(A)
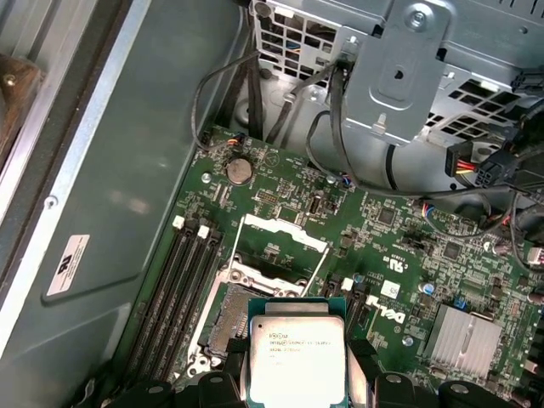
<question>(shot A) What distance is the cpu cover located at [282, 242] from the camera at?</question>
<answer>269 millimeters</answer>
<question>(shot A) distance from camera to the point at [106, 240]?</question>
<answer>189 millimeters</answer>
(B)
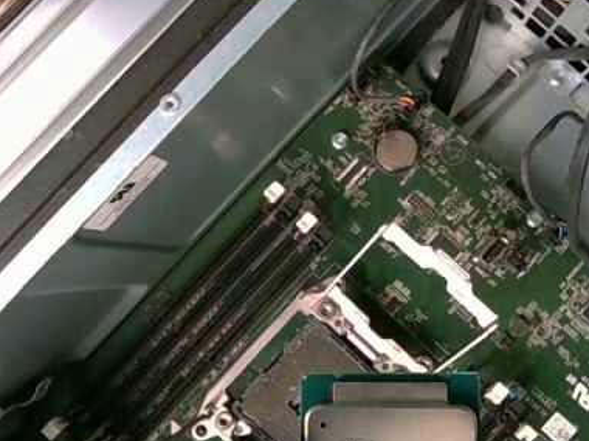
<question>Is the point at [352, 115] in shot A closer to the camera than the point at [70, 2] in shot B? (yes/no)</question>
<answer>yes</answer>
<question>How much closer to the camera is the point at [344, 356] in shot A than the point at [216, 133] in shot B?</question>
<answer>71 millimeters</answer>
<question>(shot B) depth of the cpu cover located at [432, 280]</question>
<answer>289 millimeters</answer>
